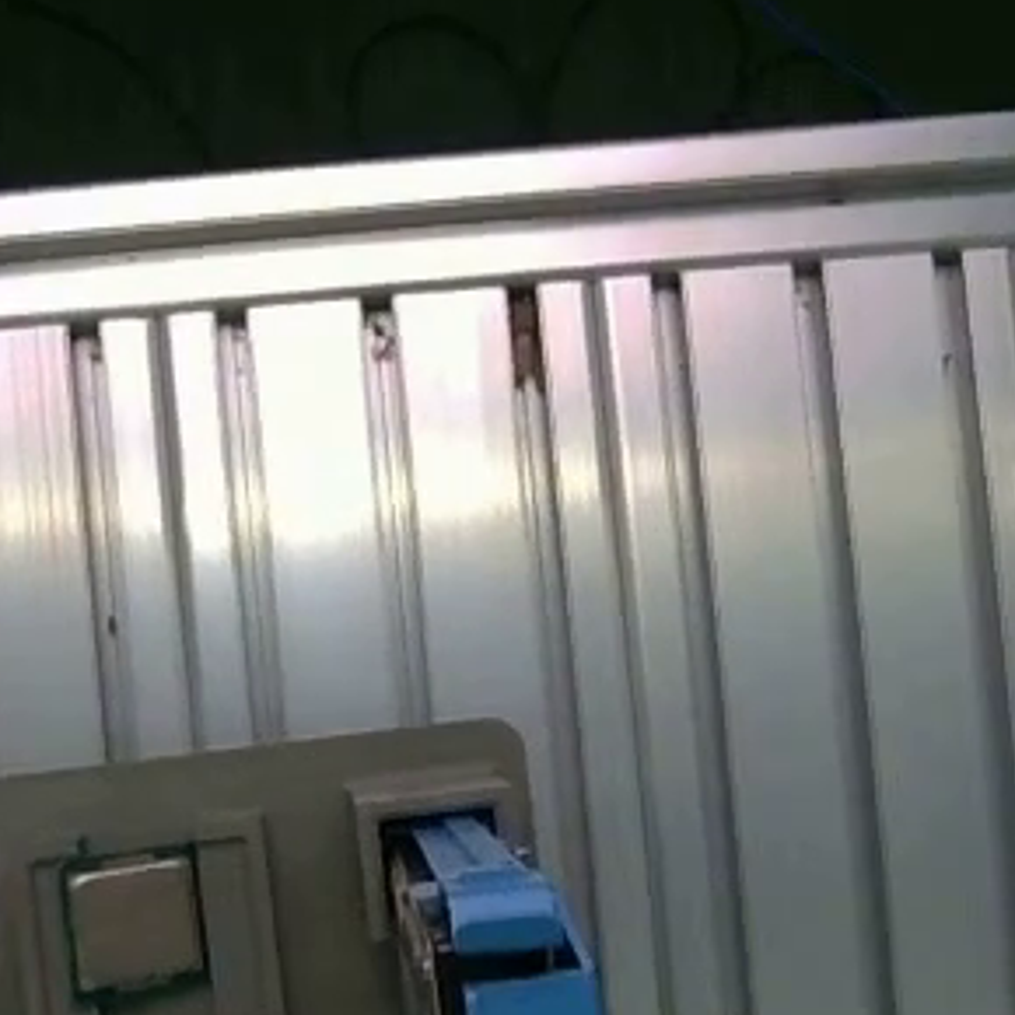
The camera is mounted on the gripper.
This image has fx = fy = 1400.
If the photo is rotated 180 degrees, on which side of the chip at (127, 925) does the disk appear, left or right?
Left.

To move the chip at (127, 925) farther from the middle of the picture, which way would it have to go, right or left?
Left.

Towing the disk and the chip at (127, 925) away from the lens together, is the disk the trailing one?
Yes.

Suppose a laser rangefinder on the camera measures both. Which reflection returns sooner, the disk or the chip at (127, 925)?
The disk.

